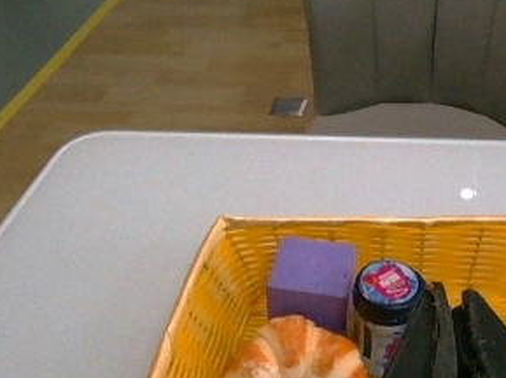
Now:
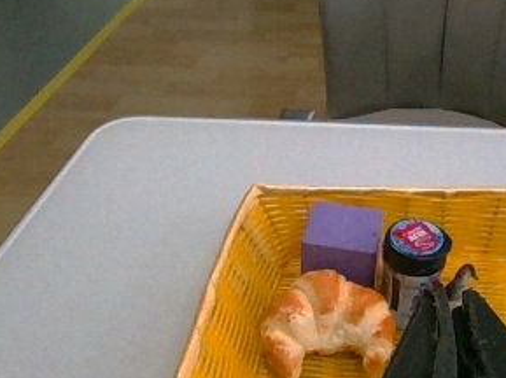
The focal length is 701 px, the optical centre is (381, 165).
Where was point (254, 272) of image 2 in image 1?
[219, 314]
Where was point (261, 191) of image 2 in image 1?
[228, 223]
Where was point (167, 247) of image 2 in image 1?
[132, 279]
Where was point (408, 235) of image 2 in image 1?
[380, 280]
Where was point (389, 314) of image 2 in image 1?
[361, 363]
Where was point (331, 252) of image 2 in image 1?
[299, 297]
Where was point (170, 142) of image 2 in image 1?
[142, 157]
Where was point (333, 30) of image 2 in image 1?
[317, 28]
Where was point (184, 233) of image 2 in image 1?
[152, 262]
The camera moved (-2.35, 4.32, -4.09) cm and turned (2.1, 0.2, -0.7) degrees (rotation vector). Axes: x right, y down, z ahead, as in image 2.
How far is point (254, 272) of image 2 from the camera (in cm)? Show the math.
Match in image 1: (219, 314)
Lens distortion: small
Corrected for the turn = (219, 314) rotated by (-2.1, -0.2, 0.7) degrees = (213, 339)
Disparity in y = 339 - 272 = 67 px
Pixels from centre = 339 - 165 = 174 px
Depth = (focal length * move down - pixels from centre * move ahead) / disparity = (701 * 4.32 - 174 * (-4.09)) / 67 = (3028.32 - (-711.66)) / 67 = 3739.98 / 67 = 55.8 cm
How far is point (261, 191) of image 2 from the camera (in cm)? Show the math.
Match in image 1: (228, 223)
Lens distortion: small
Corrected for the turn = (228, 223) rotated by (-2.1, -0.2, 0.7) degrees = (224, 247)
Disparity in y = 247 - 191 = 56 px
Pixels from centre = 247 - 165 = 82 px
Depth = (focal length * move down - pixels from centre * move ahead) / disparity = (701 * 4.32 - 82 * (-4.09)) / 56 = (3028.32 - (-335.38)) / 56 = 3363.7 / 56 = 60.1 cm
